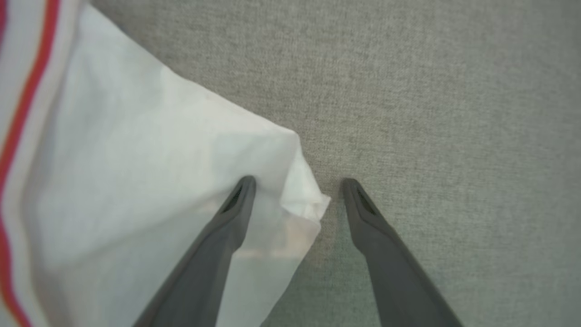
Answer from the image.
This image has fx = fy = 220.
<question>Less than 20 centimetres from the camera: is that where pixel (258, 39) is? Reply YES or NO.</question>
<answer>YES.</answer>
<question>What distance is the white sleeve near (135, 181) from the camera at? Round it. Write numbers in words.</question>
<answer>Nine centimetres.</answer>
<question>If you measured straight from the white sleeve near (135, 181) to pixel (249, 308) with a ruler, what would you get? Round it. Write numbers in words.</question>
<answer>Seven centimetres.</answer>
<question>Where along the depth axis is pixel (442, 252), counting from the camera? Round it. Write numbers in words.</question>
<answer>Eleven centimetres.</answer>
